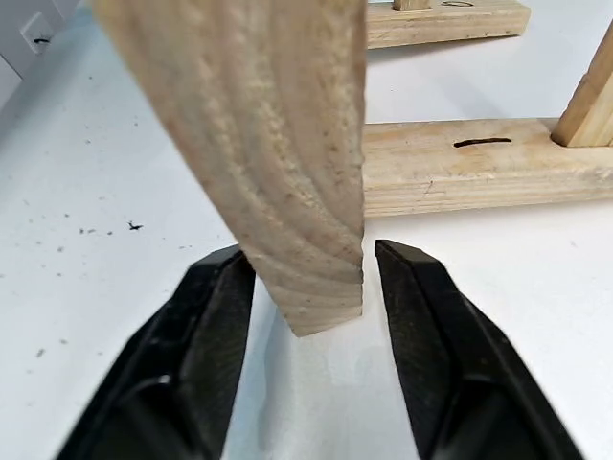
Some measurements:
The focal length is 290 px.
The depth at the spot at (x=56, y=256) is 129 mm.
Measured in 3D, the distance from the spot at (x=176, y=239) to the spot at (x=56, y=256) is 53 mm.
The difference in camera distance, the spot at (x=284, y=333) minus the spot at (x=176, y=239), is -27 mm.
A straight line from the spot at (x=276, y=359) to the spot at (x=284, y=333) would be 9 mm long.
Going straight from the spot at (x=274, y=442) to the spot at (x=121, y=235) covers 110 mm.
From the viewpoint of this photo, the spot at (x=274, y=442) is 88 mm away.
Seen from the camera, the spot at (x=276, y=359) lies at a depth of 101 mm.
